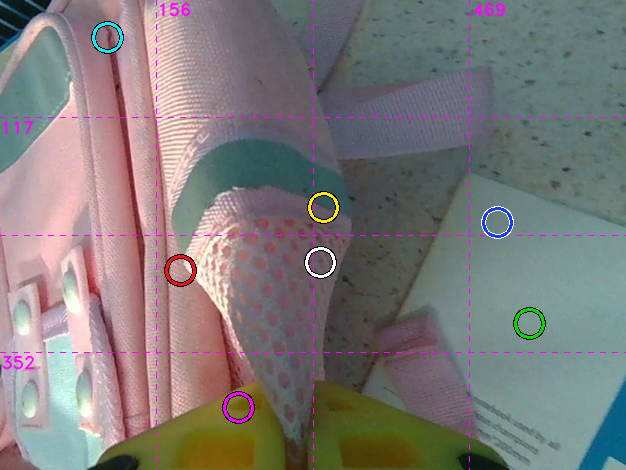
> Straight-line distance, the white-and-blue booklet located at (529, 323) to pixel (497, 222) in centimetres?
3.8
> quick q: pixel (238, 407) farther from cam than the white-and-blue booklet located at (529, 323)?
no
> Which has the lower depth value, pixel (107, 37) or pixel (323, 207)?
pixel (323, 207)
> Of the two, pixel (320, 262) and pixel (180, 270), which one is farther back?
pixel (180, 270)
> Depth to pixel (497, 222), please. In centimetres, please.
18.1
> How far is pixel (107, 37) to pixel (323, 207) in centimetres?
10.0
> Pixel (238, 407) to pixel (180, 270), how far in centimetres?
5.1
